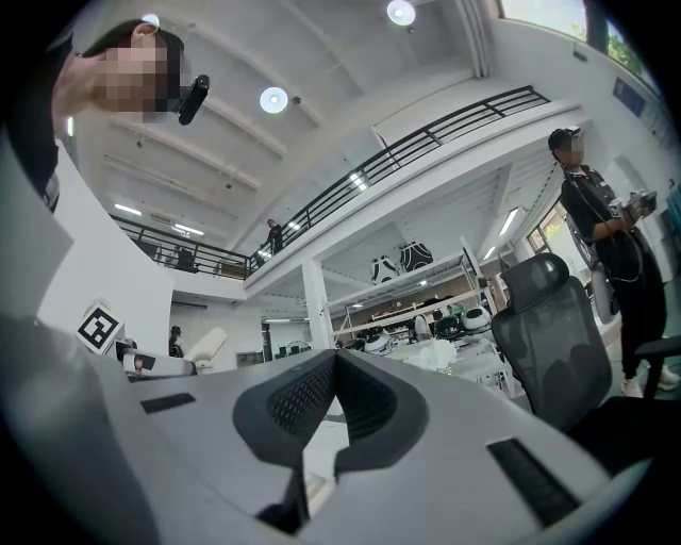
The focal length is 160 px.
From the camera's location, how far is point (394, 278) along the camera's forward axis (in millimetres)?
1779

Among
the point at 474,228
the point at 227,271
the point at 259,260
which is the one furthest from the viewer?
the point at 259,260

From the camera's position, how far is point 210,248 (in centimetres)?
355.3

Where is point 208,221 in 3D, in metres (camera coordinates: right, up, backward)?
(-5.720, 2.098, -5.643)

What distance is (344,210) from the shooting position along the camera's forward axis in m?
2.169

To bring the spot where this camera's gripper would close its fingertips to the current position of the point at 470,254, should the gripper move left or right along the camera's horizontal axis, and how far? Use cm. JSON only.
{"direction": "right", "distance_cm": 129.5}

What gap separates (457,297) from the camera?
133.8cm

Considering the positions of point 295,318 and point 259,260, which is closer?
point 259,260

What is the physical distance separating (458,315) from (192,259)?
18.136ft

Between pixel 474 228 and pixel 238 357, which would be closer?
pixel 474 228

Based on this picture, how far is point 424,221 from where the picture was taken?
8.089ft

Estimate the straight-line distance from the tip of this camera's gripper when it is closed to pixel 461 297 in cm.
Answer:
169.3

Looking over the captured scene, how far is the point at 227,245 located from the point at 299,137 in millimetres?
5146

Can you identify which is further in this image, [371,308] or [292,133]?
[371,308]

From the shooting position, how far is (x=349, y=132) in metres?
2.958

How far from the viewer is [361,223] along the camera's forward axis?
2058mm

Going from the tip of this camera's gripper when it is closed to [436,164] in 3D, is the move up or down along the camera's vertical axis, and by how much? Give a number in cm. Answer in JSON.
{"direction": "up", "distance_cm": 131.2}

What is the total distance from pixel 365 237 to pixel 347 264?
3.315ft

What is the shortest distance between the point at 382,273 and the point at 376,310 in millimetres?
5037

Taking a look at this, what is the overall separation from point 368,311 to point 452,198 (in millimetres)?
5604

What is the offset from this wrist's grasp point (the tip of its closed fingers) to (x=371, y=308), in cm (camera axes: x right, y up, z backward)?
(139.5, -159.2, -664.0)

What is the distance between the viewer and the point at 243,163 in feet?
13.687

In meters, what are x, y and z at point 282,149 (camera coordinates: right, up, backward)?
(-1.725, 3.637, -4.001)

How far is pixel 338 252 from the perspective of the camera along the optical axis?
10.128 feet

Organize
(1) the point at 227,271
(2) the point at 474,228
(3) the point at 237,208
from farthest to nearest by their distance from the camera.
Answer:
(3) the point at 237,208 > (1) the point at 227,271 > (2) the point at 474,228

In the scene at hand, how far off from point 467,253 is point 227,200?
7197 mm

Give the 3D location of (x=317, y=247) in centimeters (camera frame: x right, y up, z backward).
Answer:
(-34.7, 35.6, -247.0)
